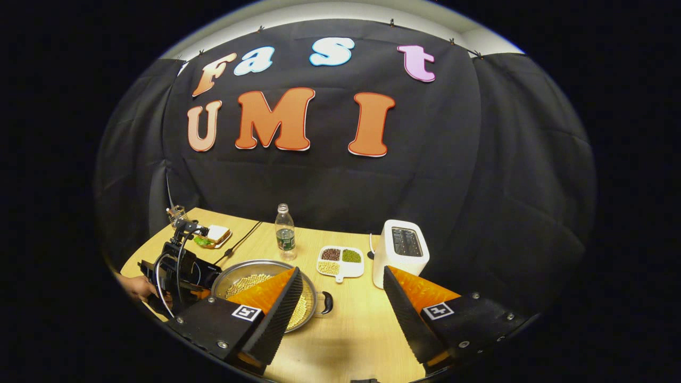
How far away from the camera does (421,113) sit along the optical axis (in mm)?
565

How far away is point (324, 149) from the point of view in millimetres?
680

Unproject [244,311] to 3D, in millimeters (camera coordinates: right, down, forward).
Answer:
(-47, 59, 64)

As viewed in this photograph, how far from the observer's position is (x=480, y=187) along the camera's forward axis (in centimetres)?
60.9

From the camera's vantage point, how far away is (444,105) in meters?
0.52

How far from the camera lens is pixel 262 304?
82 millimetres

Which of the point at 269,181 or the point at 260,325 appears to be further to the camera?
the point at 269,181

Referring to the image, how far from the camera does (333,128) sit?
0.63m

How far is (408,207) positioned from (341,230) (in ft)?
1.18

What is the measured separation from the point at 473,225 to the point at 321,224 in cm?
76.3

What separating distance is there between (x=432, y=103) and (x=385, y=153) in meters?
0.34

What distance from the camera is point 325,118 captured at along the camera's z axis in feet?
2.00

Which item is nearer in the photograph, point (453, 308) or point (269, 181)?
point (453, 308)

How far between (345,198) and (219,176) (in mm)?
665

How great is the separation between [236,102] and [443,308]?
91.5cm

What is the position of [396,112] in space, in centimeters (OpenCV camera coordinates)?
(23.8, -43.2, 57.5)

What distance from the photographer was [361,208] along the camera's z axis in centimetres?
82.0

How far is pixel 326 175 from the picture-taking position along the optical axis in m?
0.74

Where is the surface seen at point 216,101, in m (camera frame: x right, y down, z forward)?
(-0.576, -0.575, 0.531)

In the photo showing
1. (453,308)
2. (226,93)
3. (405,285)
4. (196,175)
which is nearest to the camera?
(453,308)

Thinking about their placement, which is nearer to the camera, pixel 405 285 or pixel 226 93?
pixel 405 285

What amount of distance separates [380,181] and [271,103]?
0.61m

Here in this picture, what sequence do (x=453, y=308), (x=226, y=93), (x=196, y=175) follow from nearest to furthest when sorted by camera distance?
1. (x=453, y=308)
2. (x=226, y=93)
3. (x=196, y=175)
